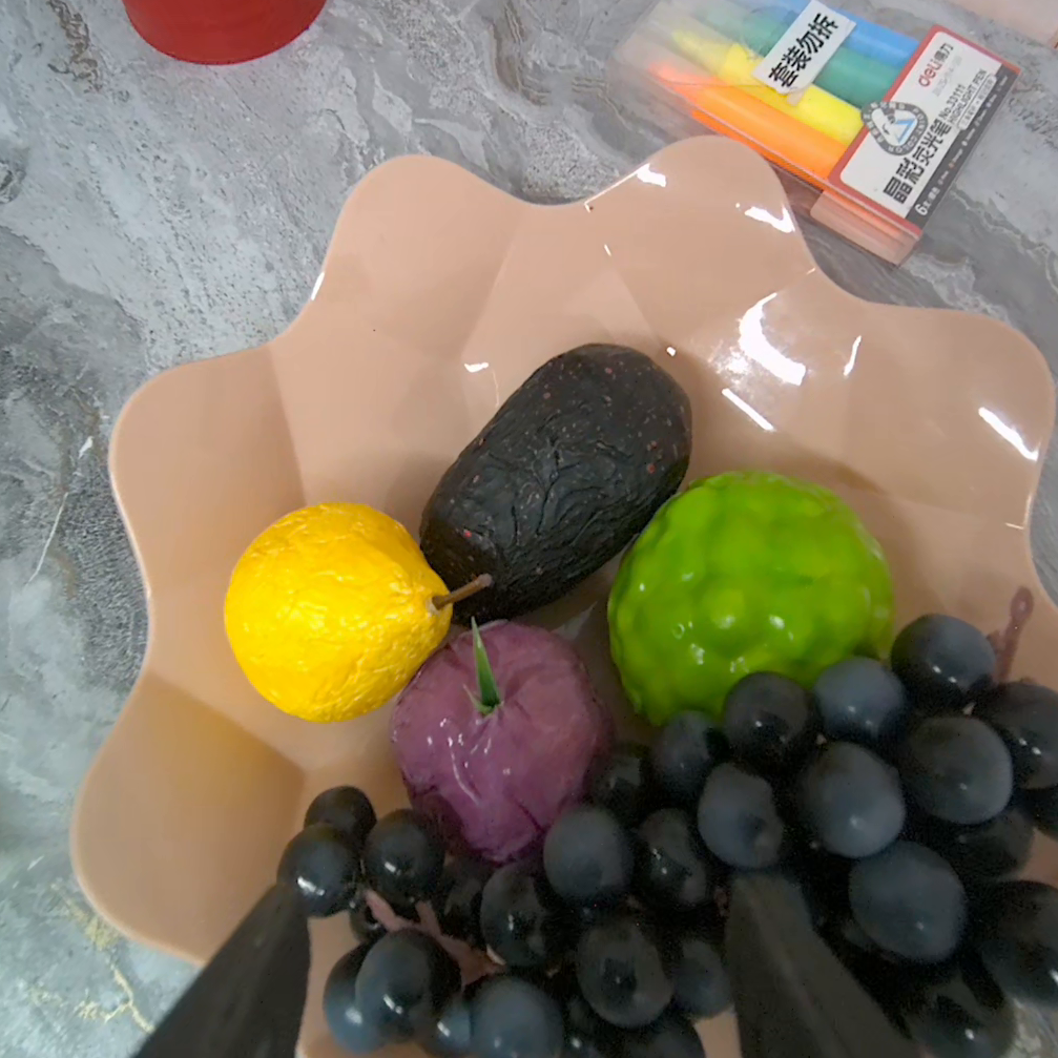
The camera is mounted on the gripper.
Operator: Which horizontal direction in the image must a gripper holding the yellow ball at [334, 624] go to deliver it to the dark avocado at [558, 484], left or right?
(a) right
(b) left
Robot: (a) right
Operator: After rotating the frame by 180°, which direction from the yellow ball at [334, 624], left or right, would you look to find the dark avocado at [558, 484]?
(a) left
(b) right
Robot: (a) left
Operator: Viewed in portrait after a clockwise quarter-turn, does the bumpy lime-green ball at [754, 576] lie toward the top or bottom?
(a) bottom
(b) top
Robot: (a) bottom
